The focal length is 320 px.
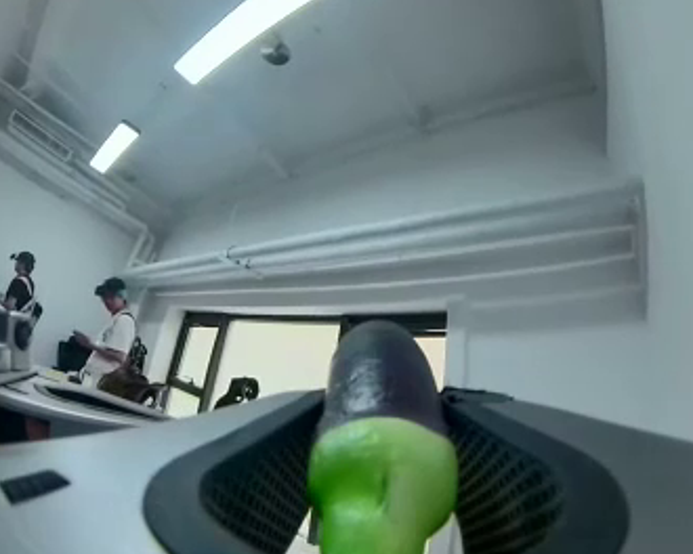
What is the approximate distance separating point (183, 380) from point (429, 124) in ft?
12.942

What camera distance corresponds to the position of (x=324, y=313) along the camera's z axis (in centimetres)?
258.8

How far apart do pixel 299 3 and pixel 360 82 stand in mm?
1007

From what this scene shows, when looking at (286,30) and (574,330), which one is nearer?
(574,330)

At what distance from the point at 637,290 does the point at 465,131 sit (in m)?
1.559

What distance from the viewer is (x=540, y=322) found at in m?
1.470

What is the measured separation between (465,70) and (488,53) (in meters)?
0.207

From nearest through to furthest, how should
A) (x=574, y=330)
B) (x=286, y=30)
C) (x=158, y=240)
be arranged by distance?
(x=574, y=330) → (x=286, y=30) → (x=158, y=240)

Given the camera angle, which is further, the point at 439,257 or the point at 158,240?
the point at 158,240

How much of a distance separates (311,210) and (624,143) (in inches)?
90.11

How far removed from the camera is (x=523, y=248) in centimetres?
164.3

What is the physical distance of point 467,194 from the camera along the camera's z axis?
1.878 meters

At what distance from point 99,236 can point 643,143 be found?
5.664 meters

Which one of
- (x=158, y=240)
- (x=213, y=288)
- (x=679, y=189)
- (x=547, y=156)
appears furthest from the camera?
(x=158, y=240)

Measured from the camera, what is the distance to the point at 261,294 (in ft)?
9.543

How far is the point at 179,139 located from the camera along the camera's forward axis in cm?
308.7

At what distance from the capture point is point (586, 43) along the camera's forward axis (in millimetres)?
1343

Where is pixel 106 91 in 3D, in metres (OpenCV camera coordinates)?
(-2.570, -1.825, 2.593)

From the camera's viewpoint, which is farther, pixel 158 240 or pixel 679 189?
pixel 158 240

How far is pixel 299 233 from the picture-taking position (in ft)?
8.843

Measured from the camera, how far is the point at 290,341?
291.7 centimetres

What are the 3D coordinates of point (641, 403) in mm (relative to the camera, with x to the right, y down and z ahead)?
(1305, 630, 1059)

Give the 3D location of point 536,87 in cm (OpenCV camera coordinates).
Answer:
(135.5, -135.3, 178.6)
